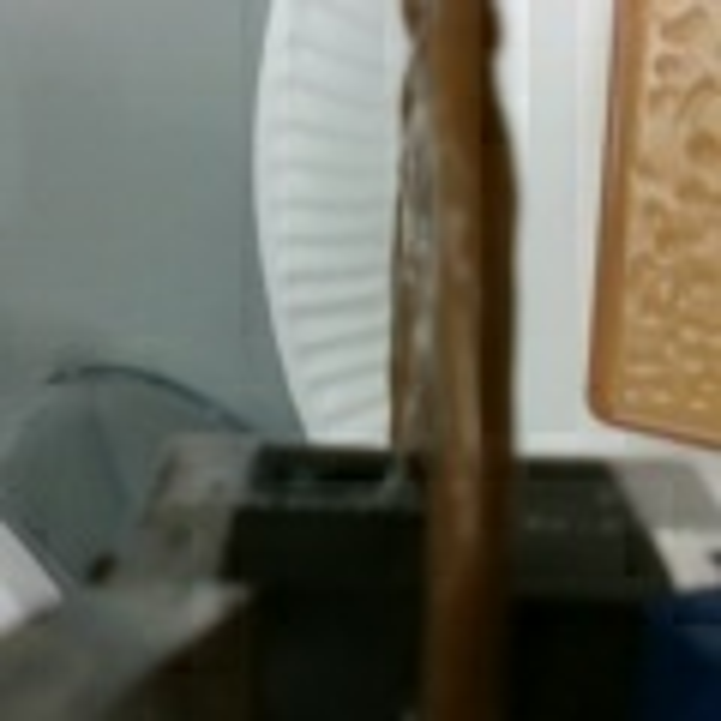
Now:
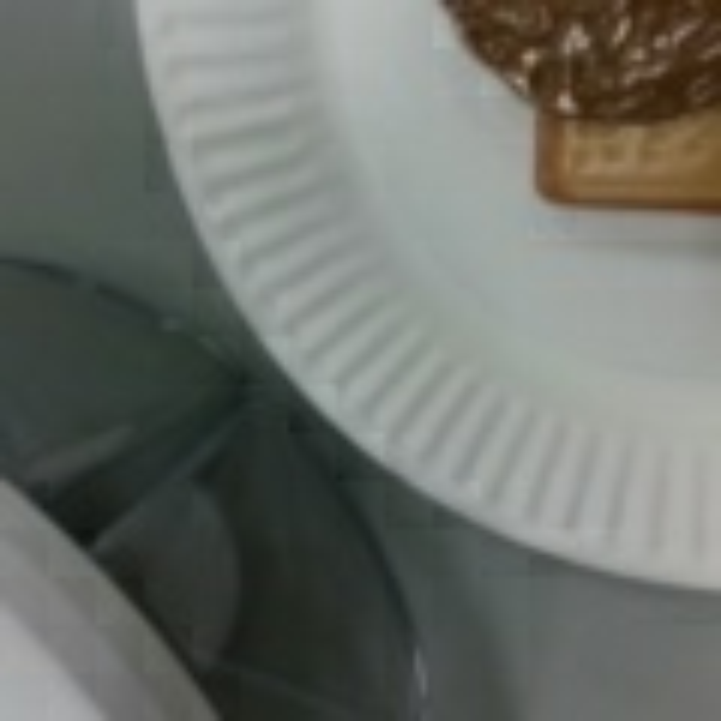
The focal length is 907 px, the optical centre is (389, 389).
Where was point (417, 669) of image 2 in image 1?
out of view
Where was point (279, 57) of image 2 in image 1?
[371, 243]
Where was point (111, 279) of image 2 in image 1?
[228, 407]
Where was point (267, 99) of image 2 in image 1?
[357, 278]
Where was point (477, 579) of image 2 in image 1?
out of view
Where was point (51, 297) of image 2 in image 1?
[179, 414]
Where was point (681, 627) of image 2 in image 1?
out of view
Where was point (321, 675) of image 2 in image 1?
out of view
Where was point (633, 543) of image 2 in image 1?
out of view
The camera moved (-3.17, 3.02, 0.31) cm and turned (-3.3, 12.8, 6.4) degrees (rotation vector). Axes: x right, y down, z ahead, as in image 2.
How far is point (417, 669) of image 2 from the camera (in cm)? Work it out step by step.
In image 1: out of view, so can't triangulate
Depth by eye ~ 26.4 cm
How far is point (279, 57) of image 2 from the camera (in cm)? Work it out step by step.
In image 1: (371, 243)
Lens distortion: small
Without the rotation = (371, 243) rotated by (3.3, -12.8, -6.4) degrees = (143, 198)
Parallax in y = 198 - 57 = 141 px
Pixels from centre = 198 - 389 = -191 px
Depth = (focal length * move down - pixels from centre * move ahead) / parallax = (907 * 3.02 - (-191) * 0.31) / 141 = (2739.14 - (-59.21)) / 141 = 2798.35 / 141 = 19.8 cm
